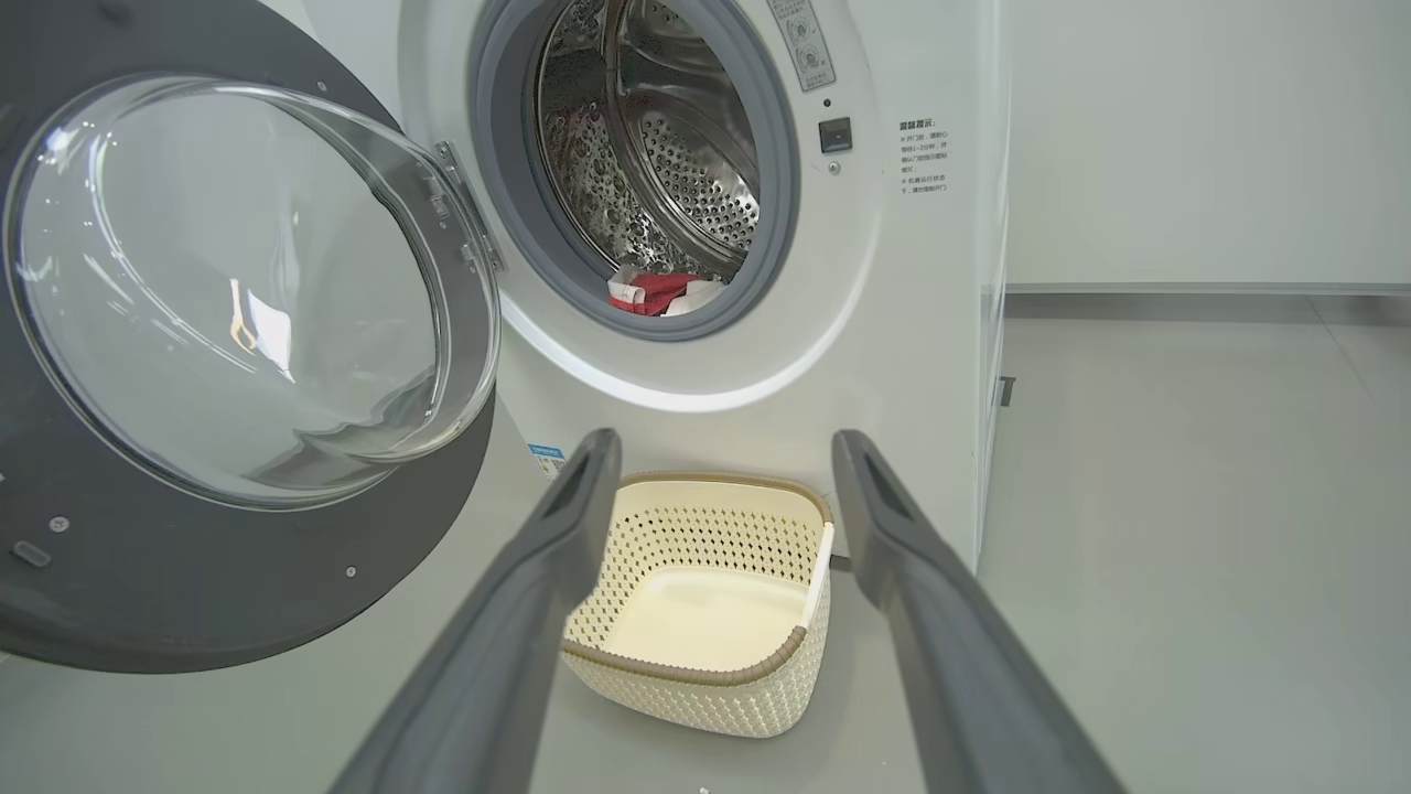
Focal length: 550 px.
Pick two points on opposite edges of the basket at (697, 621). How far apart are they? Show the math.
Physical size ≈ 21.4 cm
Opposite edges: (676, 722), (728, 476)
Apparent size = √((728 - 676)² + (722 - 476)²) = 251 px
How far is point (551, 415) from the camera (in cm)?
62.8
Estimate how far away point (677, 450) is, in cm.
55.7
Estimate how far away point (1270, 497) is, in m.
0.485
